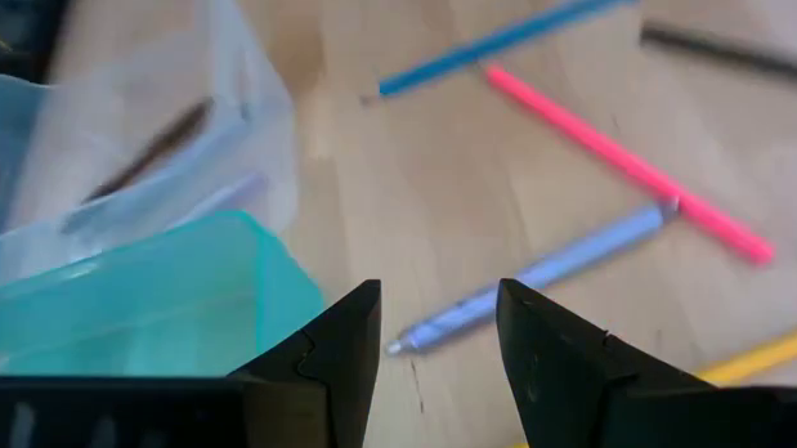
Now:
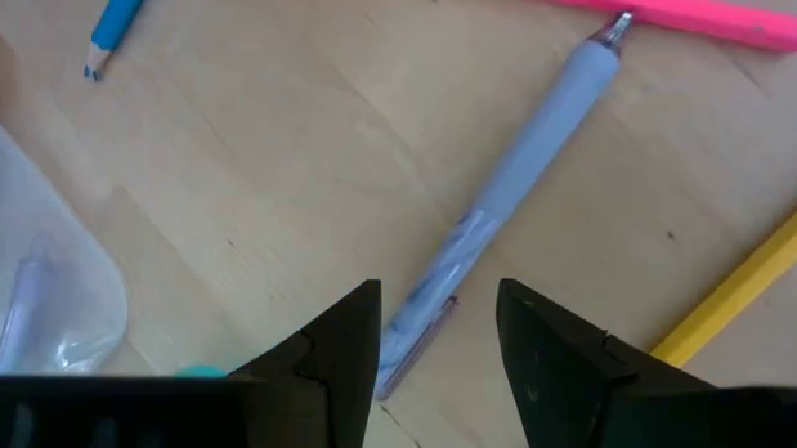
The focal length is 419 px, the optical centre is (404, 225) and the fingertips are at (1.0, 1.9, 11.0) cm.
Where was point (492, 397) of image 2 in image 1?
[497, 386]
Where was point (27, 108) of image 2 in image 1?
[312, 100]
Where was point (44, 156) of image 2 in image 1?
[304, 124]
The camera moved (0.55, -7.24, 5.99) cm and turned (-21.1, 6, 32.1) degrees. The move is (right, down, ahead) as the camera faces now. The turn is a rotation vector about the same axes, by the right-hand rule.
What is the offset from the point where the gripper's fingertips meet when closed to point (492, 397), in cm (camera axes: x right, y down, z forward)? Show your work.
Match in image 1: (497, 386)
Lens distortion: small
Corrected for the turn = (497, 386) rotated by (21.1, -6, -32.1) degrees = (476, 174)
Shift in y = 174 - 397 = -223 px
Pixels from centre = 174 - 225 = -51 px
Depth = (focal length × move down - pixels from centre × move ahead) / shift = (419 × (-7.24) - (-51) × 5.99) / (-223) = (-3033.56 - (-305.49)) / (-223) = -2728.07 / (-223) = 12.2 cm
Right of the camera = (x - centre x) × depth / focal length = (492 - 404) × 12.2 / 419 = 2.6 cm
Down from the camera = (y - centre y) × depth / focal length = (397 - 225) × 12.2 / 419 = 5.0 cm
From the fingertips = (right, down, depth) - fingertips = (2.6, 5.0, 12.2) - (1.0, 1.9, 11.0) = (1.6, 3.1, 1.2) cm
Is that point where the fingertips would close? no
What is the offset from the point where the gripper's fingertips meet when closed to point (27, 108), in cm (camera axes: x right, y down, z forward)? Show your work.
Match in image 1: (312, 100)
Lens distortion: small
Corrected for the turn = (312, 100) rotated by (21.1, -6, -32.1) degrees = (133, 6)
Shift in x = 133 - 27 = 106 px
Pixels from centre = 133 - 404 = -271 px
Depth = (focal length × move right - pixels from centre × move ahead) / shift = (419 × 0.55 - (-271) × 5.99) / 106 = (230.45 - (-1623.29)) / 106 = 1853.74 / 106 = 17.5 cm
Right of the camera ≈ -16.0 cm
Down from the camera ≈ -5.0 cm
From the fingertips = (right, down, depth) - fingertips = (-16.0, -5.0, 17.5) - (1.0, 1.9, 11.0) = (-17.0, -6.9, 6.5) cm
Is that point where the fingertips would close? no
